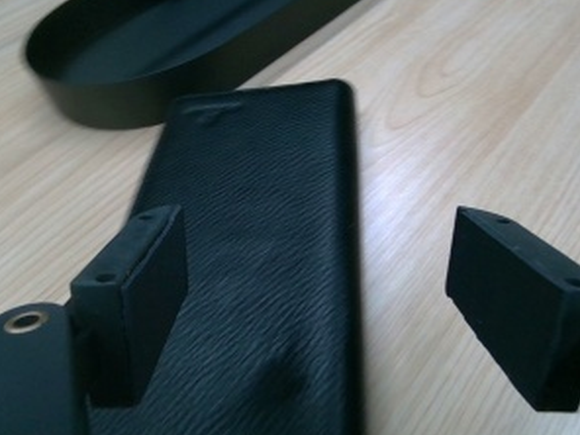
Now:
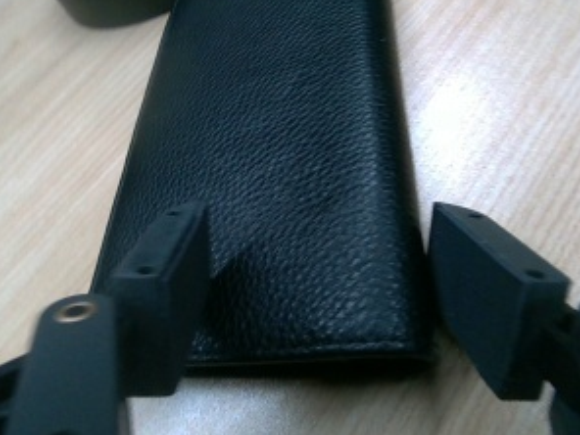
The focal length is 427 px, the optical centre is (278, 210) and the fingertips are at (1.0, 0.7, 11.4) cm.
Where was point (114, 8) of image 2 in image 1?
[102, 115]
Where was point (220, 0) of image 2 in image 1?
[209, 139]
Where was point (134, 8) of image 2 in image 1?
[122, 118]
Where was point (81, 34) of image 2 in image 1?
[63, 125]
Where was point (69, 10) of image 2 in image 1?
[57, 104]
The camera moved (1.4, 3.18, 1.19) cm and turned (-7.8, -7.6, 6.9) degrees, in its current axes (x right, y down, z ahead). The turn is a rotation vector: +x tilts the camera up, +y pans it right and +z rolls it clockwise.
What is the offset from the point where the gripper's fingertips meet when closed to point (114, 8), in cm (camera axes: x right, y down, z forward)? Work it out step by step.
Same point in image 1: (102, 115)
Lens distortion: small
Corrected for the turn = (102, 115) rotated by (7.8, 7.6, -6.9) degrees = (147, 76)
Disparity in y = 76 - 8 = 68 px
Pixels from centre = 76 - 210 = -134 px
Depth = (focal length * move down - pixels from centre * move ahead) / disparity = (427 * 3.18 - (-134) * 1.19) / 68 = (1357.86 - (-159.46)) / 68 = 1517.32 / 68 = 22.3 cm
Right of the camera = (x - centre x) * depth / focal length = (114 - 278) * 22.3 / 427 = -8.6 cm
Down from the camera = (y - centre y) * depth / focal length = (8 - 210) * 22.3 / 427 = -10.5 cm
Offset = (right, down, depth) - fingertips = (-8.6, -10.5, 22.3) - (1.0, 0.7, 11.4) = (-9.6, -11.2, 10.9) cm
Between the fingers? no
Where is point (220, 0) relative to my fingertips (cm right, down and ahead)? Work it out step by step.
Same point in image 1: (209, 139)
Lens distortion: small
Corrected for the turn = (209, 139) rotated by (7.8, 7.6, -6.9) degrees = (253, 85)
Disparity in y = 85 - 0 = 85 px
Pixels from centre = 85 - 210 = -125 px
Depth = (focal length * move down - pixels from centre * move ahead) / disparity = (427 * 3.18 - (-125) * 1.19) / 85 = (1357.86 - (-148.75)) / 85 = 1506.61 / 85 = 17.7 cm
Right of the camera = (x - centre x) * depth / focal length = (220 - 278) * 17.7 / 427 = -2.4 cm
Down from the camera = (y - centre y) * depth / focal length = (0 - 210) * 17.7 / 427 = -8.7 cm
Offset = (right, down, depth) - fingertips = (-2.4, -8.7, 17.7) - (1.0, 0.7, 11.4) = (-3.4, -9.4, 6.3) cm
Between the fingers? no
